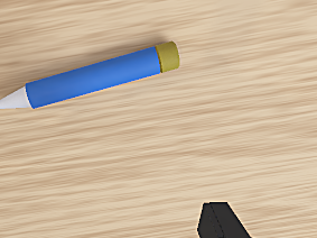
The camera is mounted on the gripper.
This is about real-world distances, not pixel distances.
the point at x=297, y=99 → the point at x=151, y=117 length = 8 cm
the marker seen at x=93, y=77 z distance from camera = 19 cm
distance between the point at x=64, y=7 and the marker seen at x=93, y=77 = 4 cm
